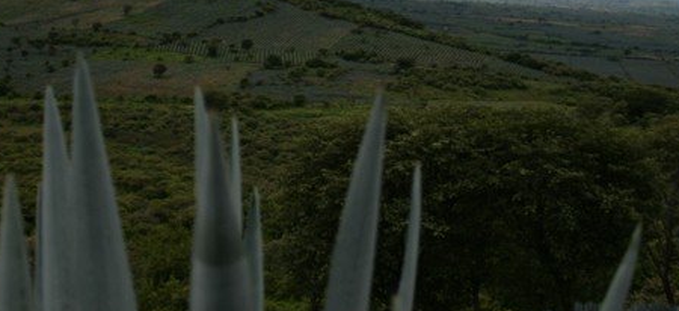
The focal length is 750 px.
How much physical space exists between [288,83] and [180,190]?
3760 centimetres

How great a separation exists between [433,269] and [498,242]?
1427mm

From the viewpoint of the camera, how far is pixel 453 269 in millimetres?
14694

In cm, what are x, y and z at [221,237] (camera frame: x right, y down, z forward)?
(-17, 12, 106)

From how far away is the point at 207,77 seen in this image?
72.8 m

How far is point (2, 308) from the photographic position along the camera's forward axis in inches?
55.9

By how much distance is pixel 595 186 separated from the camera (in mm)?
12918

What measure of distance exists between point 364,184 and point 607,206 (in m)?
12.1

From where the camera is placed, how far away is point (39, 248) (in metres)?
1.73

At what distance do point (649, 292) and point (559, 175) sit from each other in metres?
9.94

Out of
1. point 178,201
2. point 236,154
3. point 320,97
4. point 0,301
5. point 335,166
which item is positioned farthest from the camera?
point 320,97

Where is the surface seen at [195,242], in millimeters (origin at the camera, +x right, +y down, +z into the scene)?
(-206, 124, 1071)

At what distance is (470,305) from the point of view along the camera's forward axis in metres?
18.7

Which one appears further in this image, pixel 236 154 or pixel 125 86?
pixel 125 86

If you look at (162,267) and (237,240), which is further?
(162,267)

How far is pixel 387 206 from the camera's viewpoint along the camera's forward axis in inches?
548

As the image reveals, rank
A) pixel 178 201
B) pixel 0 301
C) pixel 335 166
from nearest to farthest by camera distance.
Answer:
1. pixel 0 301
2. pixel 335 166
3. pixel 178 201

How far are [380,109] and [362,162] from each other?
12 cm

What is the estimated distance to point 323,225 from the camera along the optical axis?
14734mm

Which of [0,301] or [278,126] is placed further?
[278,126]

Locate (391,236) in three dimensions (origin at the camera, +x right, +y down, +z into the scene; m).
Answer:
(0.95, 1.46, 13.61)

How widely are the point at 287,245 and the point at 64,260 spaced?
14.1m

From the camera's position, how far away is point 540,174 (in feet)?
43.1
